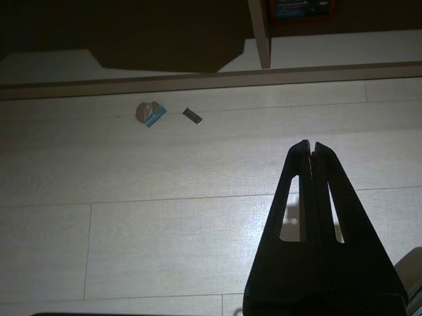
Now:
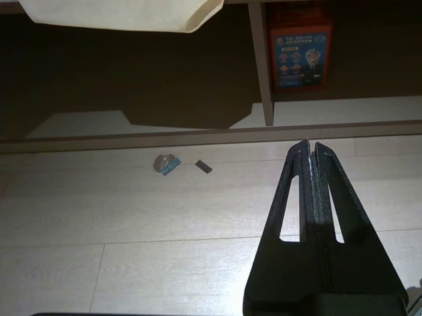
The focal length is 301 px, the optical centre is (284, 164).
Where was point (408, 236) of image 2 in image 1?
[419, 194]
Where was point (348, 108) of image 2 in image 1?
[360, 45]
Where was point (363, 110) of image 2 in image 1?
[378, 48]
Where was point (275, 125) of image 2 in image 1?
[273, 68]
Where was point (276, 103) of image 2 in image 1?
[273, 39]
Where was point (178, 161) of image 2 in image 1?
[163, 110]
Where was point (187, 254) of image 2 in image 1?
[181, 214]
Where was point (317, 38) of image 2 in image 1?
out of view
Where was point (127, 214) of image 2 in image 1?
[112, 171]
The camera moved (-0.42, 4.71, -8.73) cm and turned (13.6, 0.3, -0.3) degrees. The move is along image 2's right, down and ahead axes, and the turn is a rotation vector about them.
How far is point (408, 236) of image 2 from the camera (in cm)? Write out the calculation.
Match in image 1: (419, 194)
Lens distortion: small
Corrected for the turn = (419, 194) rotated by (-13.6, -0.3, 0.3) degrees = (424, 270)
Parallax in y = 270 − 236 = 34 px
Pixels from centre = 270 − 164 = 106 px
Depth = (focal length × move down − pixels from centre × move ahead) / parallax = (301 × 4.71 − 106 × (-8.73)) / 34 = (1417.71 − (-925.38)) / 34 = 2343.09 / 34 = 68.9 cm
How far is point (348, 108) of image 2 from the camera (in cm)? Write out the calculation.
Match in image 1: (360, 45)
Lens distortion: small
Corrected for the turn = (360, 45) rotated by (-13.6, -0.3, 0.3) degrees = (354, 122)
Parallax in y = 122 − 108 = 14 px
Pixels from centre = 122 − 164 = -42 px
Depth = (focal length × move down − pixels from centre × move ahead) / parallax = (301 × 4.71 − (-42) × (-8.73)) / 14 = (1417.71 − 366.66) / 14 = 1051.05 / 14 = 75.1 cm
